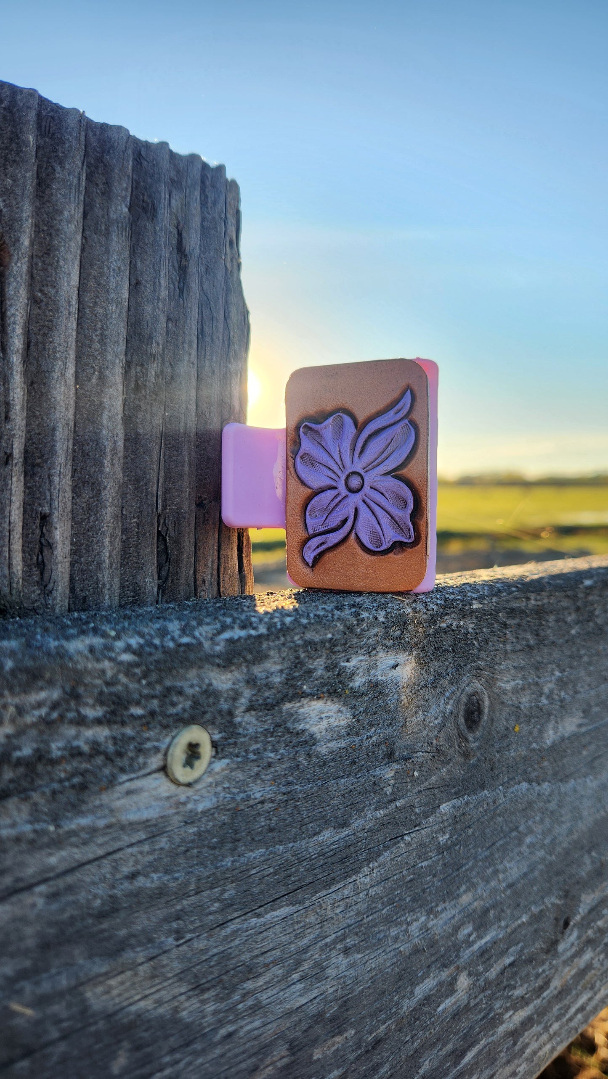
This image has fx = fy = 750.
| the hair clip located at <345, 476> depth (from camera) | 16.1cm |
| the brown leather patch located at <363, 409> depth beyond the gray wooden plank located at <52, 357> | 2.2cm |
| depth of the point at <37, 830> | 10.0cm |
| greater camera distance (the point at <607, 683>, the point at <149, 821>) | the point at <607, 683> |
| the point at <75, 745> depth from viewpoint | 10.3cm |
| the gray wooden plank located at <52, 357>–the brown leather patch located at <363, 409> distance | 6.3cm |
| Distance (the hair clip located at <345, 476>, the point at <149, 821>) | 8.1cm |
